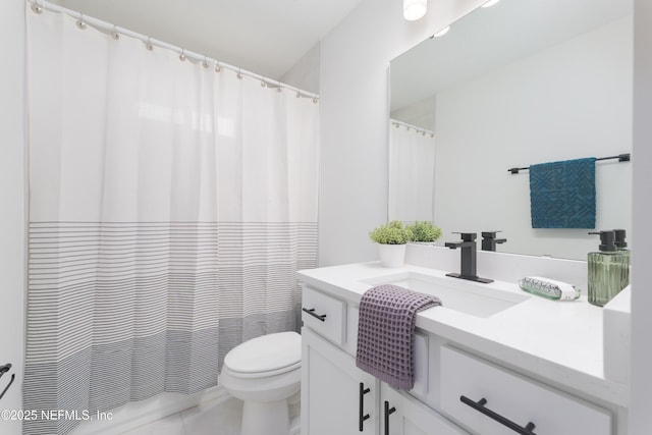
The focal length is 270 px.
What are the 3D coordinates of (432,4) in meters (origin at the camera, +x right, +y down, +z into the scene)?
(0.48, -0.96, 1.21)

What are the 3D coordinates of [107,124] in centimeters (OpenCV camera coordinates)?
(-107, -45, 131)

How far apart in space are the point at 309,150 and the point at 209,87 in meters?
0.73

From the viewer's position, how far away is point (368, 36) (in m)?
1.53

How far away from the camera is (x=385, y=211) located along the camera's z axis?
1.45 meters

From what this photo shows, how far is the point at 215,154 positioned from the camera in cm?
158

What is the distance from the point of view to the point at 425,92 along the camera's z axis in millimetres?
1285

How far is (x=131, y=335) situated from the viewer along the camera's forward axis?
137 cm

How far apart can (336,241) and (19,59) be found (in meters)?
1.68

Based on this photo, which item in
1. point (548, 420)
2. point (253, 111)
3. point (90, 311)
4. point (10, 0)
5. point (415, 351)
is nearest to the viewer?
point (548, 420)

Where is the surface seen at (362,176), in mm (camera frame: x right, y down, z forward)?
(216, -243, 1598)

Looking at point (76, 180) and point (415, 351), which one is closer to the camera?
point (415, 351)

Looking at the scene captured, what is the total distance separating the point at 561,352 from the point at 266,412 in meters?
1.30

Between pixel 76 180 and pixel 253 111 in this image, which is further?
pixel 253 111

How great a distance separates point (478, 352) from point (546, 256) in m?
0.57

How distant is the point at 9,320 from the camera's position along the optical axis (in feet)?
3.10

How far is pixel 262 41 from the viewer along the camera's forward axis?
75.6 inches

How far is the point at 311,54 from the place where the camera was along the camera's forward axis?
2014 mm

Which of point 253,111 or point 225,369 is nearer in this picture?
point 225,369

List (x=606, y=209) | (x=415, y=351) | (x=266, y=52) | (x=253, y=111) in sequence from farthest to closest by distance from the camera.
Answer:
(x=266, y=52) → (x=253, y=111) → (x=606, y=209) → (x=415, y=351)

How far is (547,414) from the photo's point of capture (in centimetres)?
46

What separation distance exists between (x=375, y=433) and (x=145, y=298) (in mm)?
1273

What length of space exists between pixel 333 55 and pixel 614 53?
142cm
